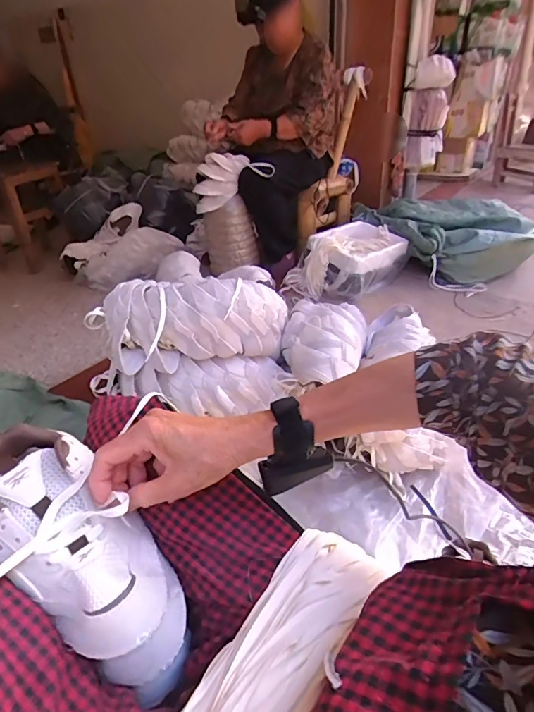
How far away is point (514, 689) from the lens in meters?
0.196

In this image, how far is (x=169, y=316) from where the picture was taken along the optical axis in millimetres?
816

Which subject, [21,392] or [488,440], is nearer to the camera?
[488,440]

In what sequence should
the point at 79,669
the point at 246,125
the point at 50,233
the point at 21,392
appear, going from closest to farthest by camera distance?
the point at 79,669 < the point at 21,392 < the point at 246,125 < the point at 50,233

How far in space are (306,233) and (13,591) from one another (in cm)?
162.4

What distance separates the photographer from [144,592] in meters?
0.354

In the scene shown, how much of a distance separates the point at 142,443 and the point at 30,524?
112 millimetres

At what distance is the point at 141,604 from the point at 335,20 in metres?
2.015

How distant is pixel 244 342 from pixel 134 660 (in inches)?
23.03

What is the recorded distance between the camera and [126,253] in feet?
5.449

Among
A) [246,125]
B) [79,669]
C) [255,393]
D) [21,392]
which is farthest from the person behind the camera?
[246,125]

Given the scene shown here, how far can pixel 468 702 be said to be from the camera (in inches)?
7.88

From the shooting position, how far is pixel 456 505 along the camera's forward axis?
0.884 m

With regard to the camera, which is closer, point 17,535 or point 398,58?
point 17,535

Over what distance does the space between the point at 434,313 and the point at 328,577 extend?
4.357 feet

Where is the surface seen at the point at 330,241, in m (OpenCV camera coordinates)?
(0.234, -0.426, 1.602)

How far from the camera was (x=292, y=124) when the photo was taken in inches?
60.48

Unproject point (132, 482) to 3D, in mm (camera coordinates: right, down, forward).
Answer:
(-126, 118, 403)

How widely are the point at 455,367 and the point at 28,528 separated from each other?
1.223 ft

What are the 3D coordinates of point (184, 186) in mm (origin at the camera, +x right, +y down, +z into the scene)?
(-405, -835, 2124)

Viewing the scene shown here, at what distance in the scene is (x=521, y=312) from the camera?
5.273ft

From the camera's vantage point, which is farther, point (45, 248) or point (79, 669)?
point (45, 248)

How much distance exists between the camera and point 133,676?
0.349 metres
